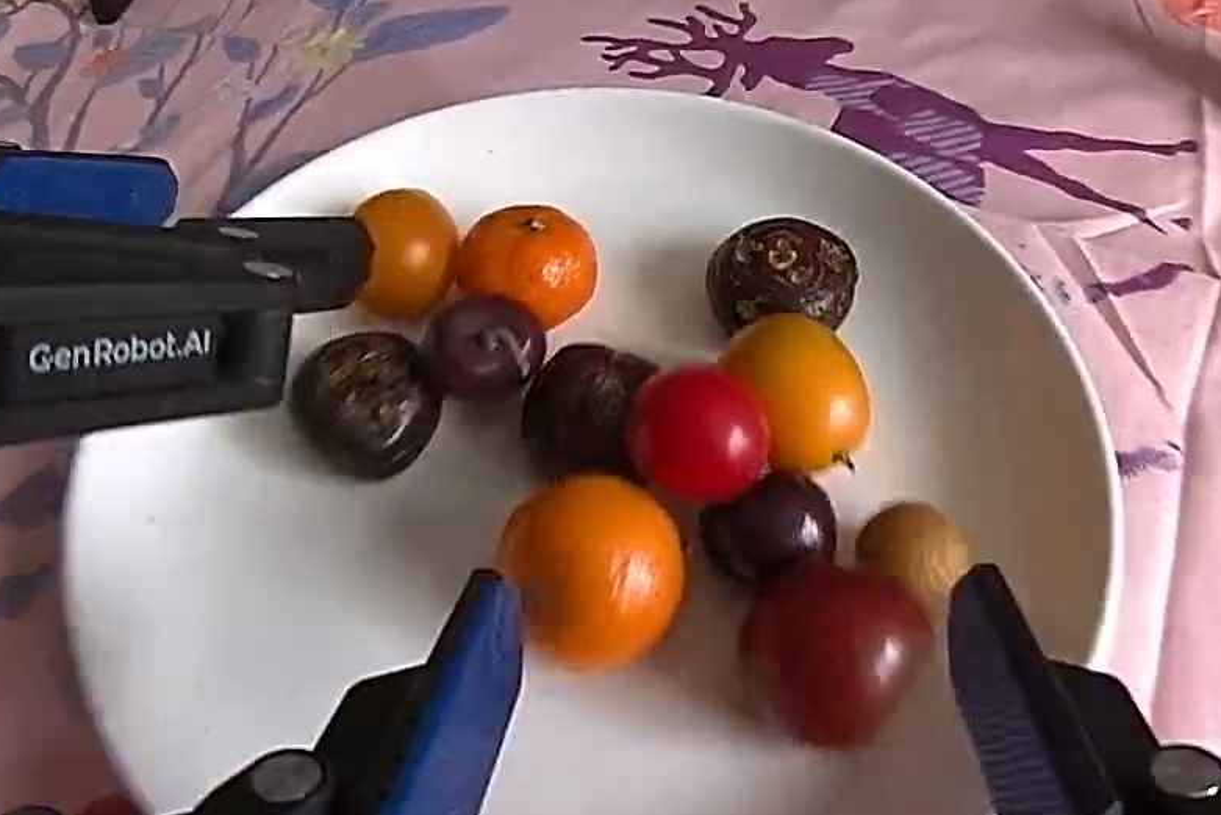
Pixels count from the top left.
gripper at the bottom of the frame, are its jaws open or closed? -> Open, jaws spread apart
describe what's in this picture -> A white plate of small round fruit or vegetables in orange, red, tan and dark purple-brown sits on a pink patterned cloth, with open gripper jaws at the bottom and another black and blue gripper reaching in from the left.
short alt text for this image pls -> Two grippers over a plate of colorful round produce
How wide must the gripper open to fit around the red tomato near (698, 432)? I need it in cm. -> 3.1
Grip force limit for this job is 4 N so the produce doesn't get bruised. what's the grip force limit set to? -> The grip force limit is 4 N.
